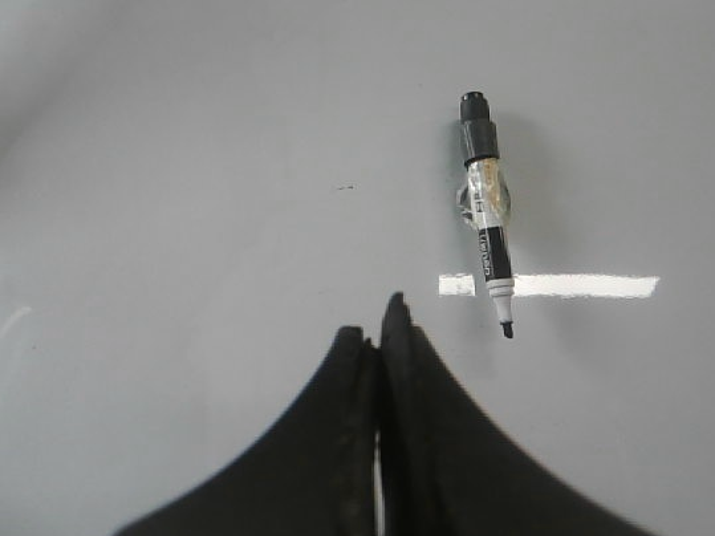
The camera depth at the spot at pixel (661,305) is 14.2 in.
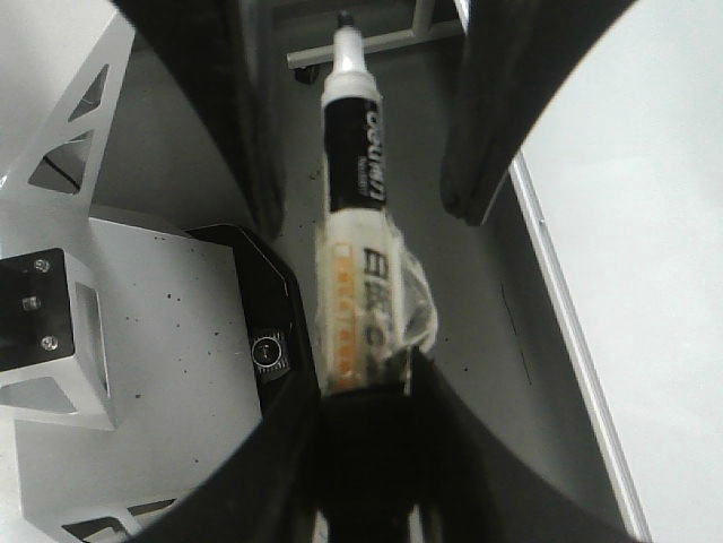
The camera depth at the spot at pixel (635,77) is 15.1 in.
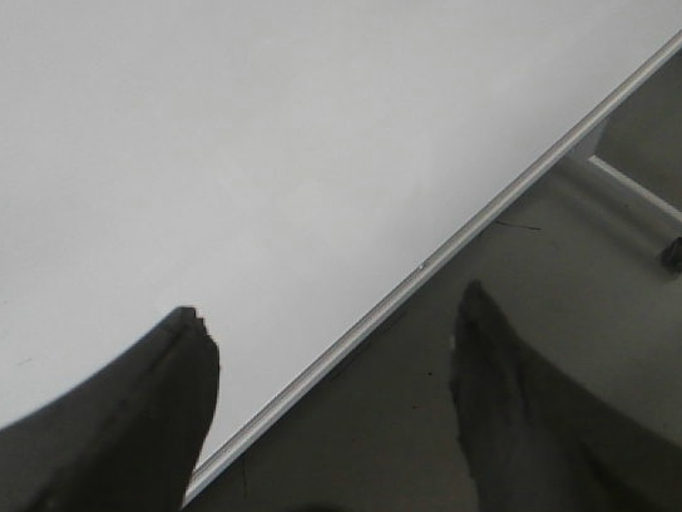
The camera depth at the spot at pixel (54,203) is 13.7 in.
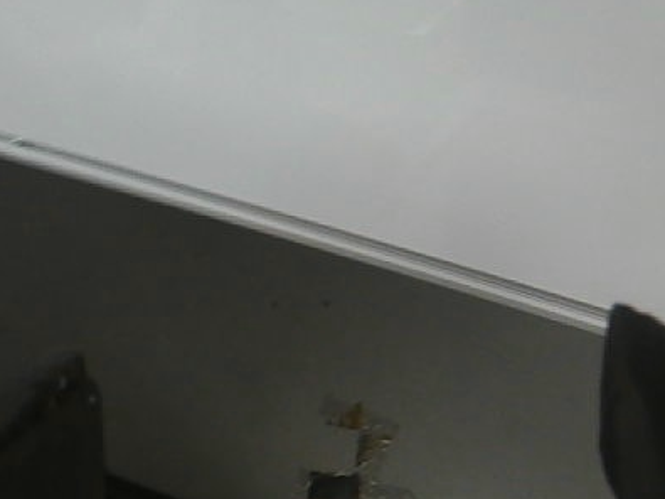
The camera depth at the spot at pixel (423,417) is 37.4 in.
